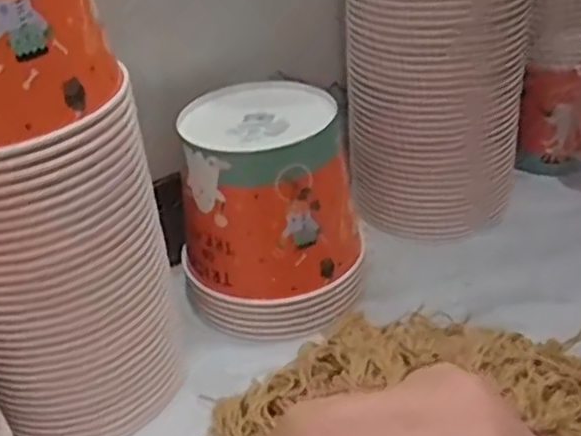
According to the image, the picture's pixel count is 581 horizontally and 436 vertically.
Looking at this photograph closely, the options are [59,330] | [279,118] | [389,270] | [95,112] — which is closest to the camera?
[95,112]

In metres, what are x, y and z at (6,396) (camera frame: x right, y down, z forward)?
(-0.195, 0.122, 0.487)

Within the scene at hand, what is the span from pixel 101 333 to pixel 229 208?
0.445 feet

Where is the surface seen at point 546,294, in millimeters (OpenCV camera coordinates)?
(224, 67, 629)

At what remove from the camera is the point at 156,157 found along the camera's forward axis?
2.559 ft

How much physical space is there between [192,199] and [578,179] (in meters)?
0.427

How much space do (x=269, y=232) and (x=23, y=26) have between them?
9.83 inches

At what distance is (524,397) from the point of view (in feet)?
1.521

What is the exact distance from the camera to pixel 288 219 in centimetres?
55.8

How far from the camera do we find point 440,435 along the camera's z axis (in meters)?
0.201

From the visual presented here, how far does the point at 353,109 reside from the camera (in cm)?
69.8

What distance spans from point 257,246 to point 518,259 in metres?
0.256

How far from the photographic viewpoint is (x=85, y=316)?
48.4 centimetres

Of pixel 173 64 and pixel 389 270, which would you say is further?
pixel 173 64

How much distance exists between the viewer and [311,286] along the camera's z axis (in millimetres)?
588

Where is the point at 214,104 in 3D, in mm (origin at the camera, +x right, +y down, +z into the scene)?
(-65, -97, 613)

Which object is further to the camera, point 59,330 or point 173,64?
point 173,64

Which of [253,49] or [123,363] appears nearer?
[123,363]

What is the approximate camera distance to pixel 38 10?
387mm

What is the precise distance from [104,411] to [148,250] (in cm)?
12.1

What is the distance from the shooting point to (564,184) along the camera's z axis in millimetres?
773

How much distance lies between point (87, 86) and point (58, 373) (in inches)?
8.00

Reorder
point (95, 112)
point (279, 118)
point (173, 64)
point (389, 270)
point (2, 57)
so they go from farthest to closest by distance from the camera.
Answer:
1. point (173, 64)
2. point (389, 270)
3. point (279, 118)
4. point (95, 112)
5. point (2, 57)
